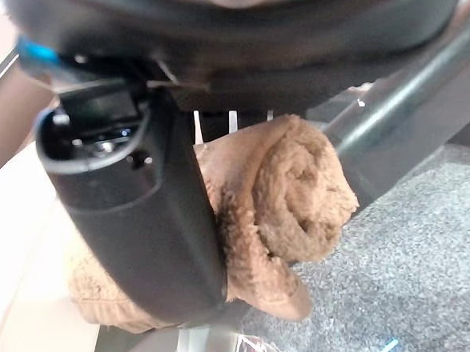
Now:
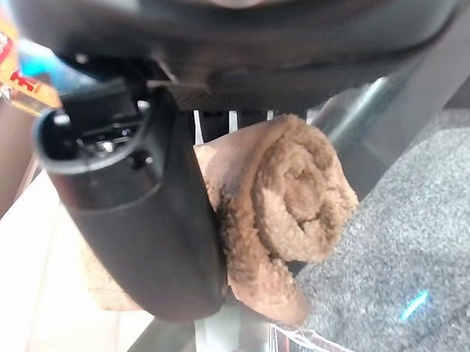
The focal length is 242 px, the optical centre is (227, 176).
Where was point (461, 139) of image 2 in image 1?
[466, 174]
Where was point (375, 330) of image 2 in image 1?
[352, 347]
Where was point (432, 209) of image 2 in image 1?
[427, 237]
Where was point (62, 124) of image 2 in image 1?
on the gripper
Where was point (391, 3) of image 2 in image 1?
on the gripper
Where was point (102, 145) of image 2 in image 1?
on the gripper
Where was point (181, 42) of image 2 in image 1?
on the gripper
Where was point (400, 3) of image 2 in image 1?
on the gripper
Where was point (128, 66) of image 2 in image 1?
on the gripper
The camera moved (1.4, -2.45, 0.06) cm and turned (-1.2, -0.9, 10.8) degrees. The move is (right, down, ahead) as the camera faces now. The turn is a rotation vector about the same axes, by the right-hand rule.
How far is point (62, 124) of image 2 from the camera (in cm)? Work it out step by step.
In image 1: it moves with the camera, so can't triangulate
Estimated depth ~ 6.0 cm
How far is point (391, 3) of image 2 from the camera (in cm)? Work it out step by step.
In image 1: it moves with the camera, so can't triangulate
Estimated depth ~ 4.3 cm
